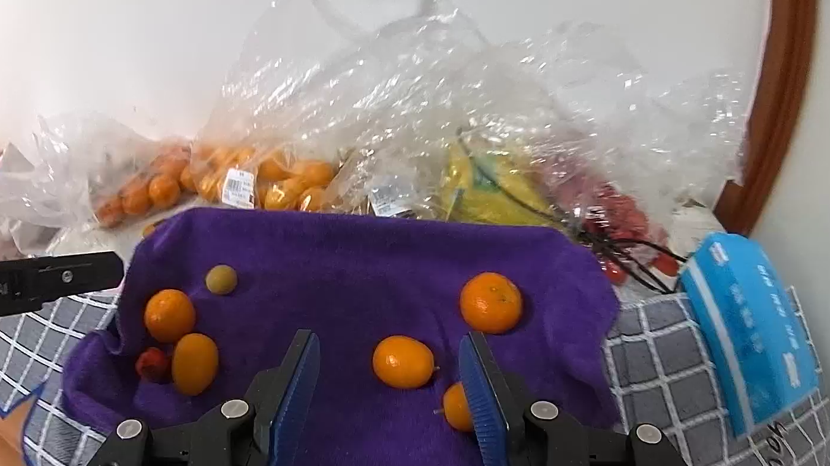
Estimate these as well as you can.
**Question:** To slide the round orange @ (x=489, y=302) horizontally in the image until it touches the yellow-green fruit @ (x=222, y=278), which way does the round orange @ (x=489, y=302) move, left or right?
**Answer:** left

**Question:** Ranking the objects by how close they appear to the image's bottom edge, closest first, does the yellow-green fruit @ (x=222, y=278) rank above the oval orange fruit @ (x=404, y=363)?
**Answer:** no

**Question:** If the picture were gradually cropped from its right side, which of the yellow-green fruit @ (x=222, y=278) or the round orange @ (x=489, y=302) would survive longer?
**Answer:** the yellow-green fruit

